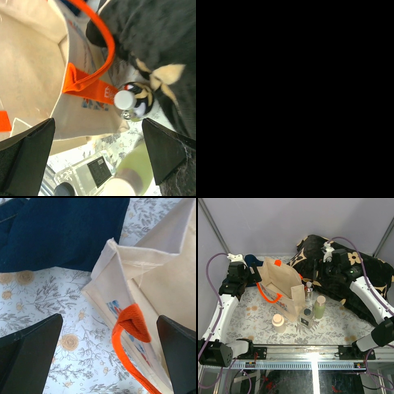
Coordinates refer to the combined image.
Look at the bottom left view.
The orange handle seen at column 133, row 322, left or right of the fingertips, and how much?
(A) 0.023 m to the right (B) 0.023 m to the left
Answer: A
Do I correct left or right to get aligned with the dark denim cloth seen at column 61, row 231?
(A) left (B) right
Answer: A
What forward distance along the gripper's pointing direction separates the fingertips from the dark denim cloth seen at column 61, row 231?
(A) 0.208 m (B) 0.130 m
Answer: A
